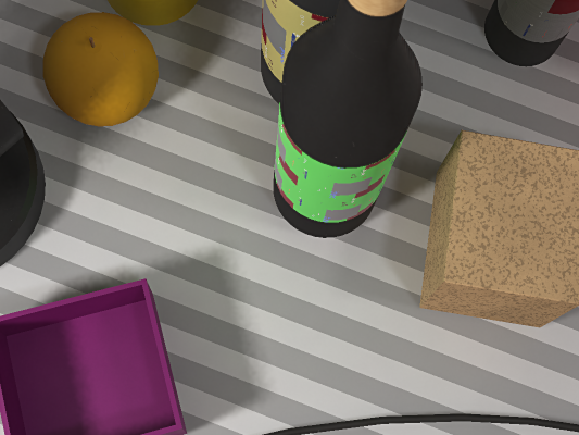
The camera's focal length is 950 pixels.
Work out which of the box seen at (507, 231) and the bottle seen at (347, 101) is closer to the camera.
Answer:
the bottle
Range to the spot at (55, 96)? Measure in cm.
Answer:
~64.9 cm
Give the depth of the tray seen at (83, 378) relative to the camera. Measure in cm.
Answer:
~64.1 cm
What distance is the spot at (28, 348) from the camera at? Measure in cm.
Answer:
~64.5 cm
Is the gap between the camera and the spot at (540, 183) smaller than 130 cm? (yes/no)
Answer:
yes
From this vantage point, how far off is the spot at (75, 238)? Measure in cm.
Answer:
~67.1 cm
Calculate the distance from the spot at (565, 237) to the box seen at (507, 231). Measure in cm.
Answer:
~3.7 cm
